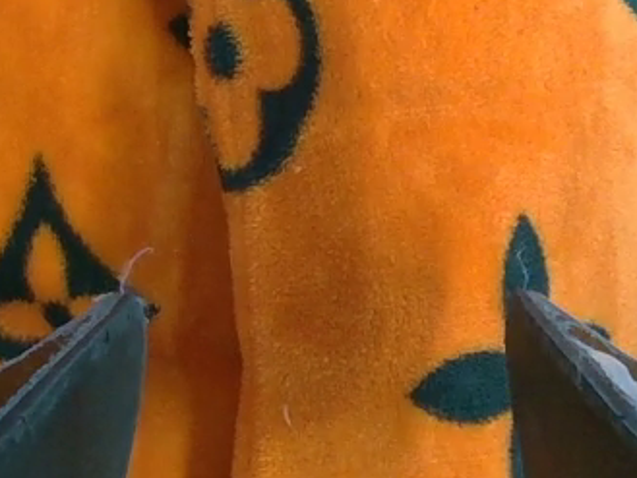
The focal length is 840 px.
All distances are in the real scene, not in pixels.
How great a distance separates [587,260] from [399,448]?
59 mm

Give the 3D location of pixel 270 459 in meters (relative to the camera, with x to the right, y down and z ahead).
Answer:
(-0.010, 0.048, 0.185)

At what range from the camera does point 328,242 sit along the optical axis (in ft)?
0.57

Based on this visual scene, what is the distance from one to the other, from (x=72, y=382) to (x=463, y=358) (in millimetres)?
92

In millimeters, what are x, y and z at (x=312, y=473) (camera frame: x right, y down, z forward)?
(-1, 51, 183)

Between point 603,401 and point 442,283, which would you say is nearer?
point 603,401

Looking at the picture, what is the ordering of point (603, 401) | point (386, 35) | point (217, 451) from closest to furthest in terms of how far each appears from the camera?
1. point (603, 401)
2. point (386, 35)
3. point (217, 451)

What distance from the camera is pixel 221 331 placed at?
22.2 centimetres

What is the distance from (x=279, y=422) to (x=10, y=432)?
0.327ft

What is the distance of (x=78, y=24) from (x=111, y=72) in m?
0.01

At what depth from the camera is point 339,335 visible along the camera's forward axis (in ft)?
0.58

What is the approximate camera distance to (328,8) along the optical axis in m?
0.17

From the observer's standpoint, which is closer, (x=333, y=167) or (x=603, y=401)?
(x=603, y=401)

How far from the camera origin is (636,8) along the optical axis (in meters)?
0.19

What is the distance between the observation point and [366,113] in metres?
0.17

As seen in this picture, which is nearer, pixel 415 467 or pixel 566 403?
pixel 566 403

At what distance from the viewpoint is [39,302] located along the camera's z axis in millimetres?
203

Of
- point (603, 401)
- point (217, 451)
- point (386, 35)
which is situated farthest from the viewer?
point (217, 451)

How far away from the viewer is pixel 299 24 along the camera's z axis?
16.8 cm

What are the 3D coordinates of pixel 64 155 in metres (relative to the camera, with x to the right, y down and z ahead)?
(-0.062, -0.021, 0.206)

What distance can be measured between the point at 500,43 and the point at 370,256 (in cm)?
5.2

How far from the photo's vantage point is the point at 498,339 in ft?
0.58
